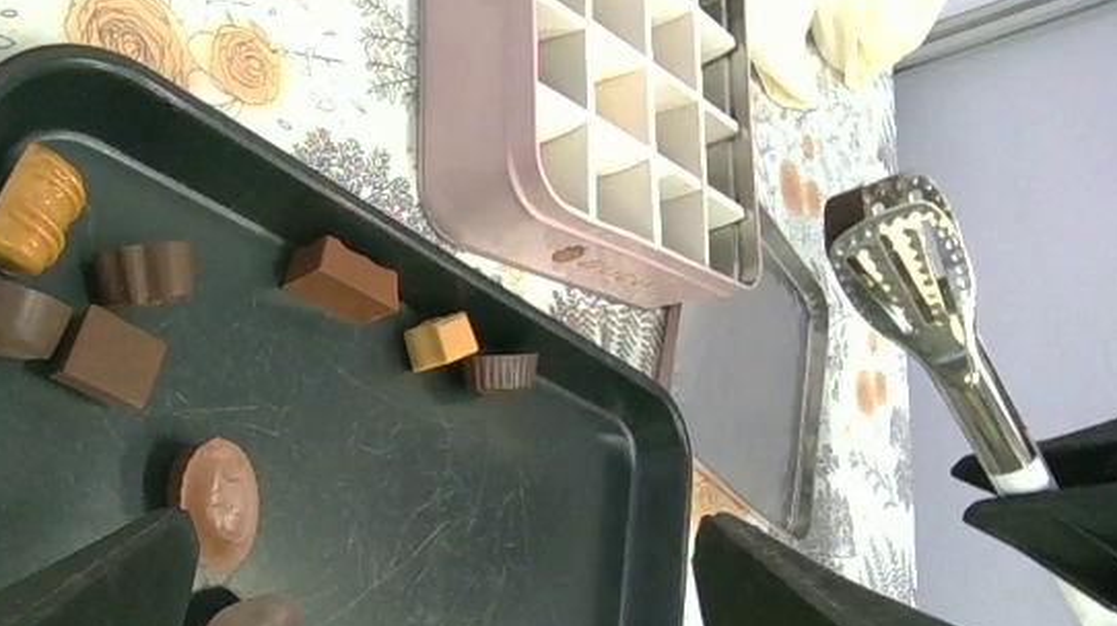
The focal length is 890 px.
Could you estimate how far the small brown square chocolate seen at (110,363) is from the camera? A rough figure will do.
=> Around 23 cm
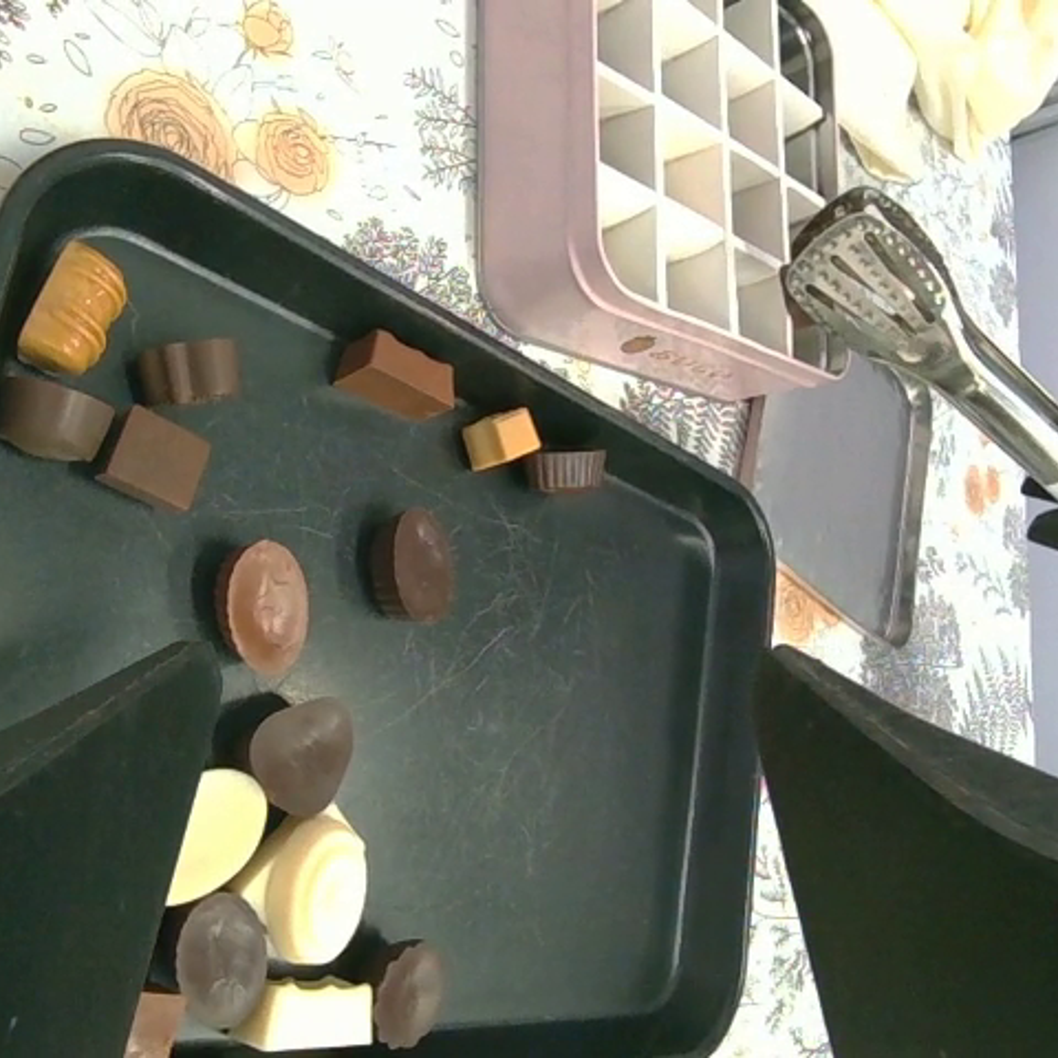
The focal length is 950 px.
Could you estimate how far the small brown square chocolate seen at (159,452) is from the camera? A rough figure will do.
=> Around 24 cm
